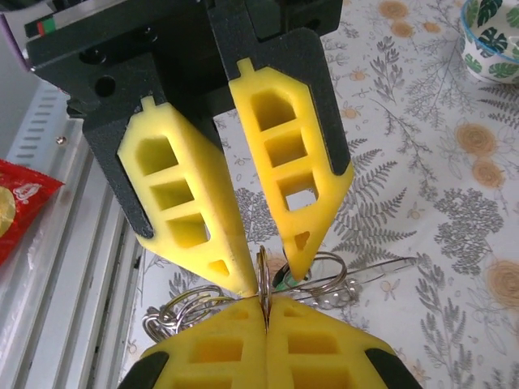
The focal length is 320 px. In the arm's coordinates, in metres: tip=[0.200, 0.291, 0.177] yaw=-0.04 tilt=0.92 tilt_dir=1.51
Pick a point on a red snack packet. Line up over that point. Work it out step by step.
Red snack packet: at (26, 190)
Spot straight below the gripper: (259, 341)
Offset right in the picture ≈ -0.202 m
Offset up in the picture ≈ 0.119 m
Picture right, in the arm's axes = (cos(yaw), sin(yaw)) = (cos(-0.04), sin(-0.04)) = (0.999, -0.040)
Picture up, in the arm's axes = (-sin(yaw), cos(yaw)) = (0.040, 0.999)
Move = offset right × picture right + offset up × picture up = -0.202 × (0.999, -0.040) + 0.119 × (0.040, 0.999) = (-0.197, 0.127) m
Goal = tip + move = (0.200, 0.291) + (-0.197, 0.127) = (0.003, 0.418) m
Length of the move = √((-0.197)² + 0.127²) = 0.234 m
Lined up to begin with (within 0.02 m)? 0.234 ≥ 0.02, so no
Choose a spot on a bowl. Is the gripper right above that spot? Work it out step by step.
Bowl: at (489, 20)
Spot straight below the gripper: (259, 341)
Offset right in the picture ≈ 0.270 m
Offset up in the picture ≈ 0.333 m
Picture right, in the arm's axes = (cos(yaw), sin(yaw)) = (cos(-0.04), sin(-0.04)) = (0.999, -0.040)
Picture up, in the arm's axes = (-sin(yaw), cos(yaw)) = (0.040, 0.999)
Move = offset right × picture right + offset up × picture up = 0.270 × (0.999, -0.040) + 0.333 × (0.040, 0.999) = (0.283, 0.322) m
Goal = tip + move = (0.200, 0.291) + (0.283, 0.322) = (0.483, 0.613) m
Length of the move = √(0.283² + 0.322²) = 0.429 m
Lined up (within 0.02 m)? 0.429 ≥ 0.02, so no
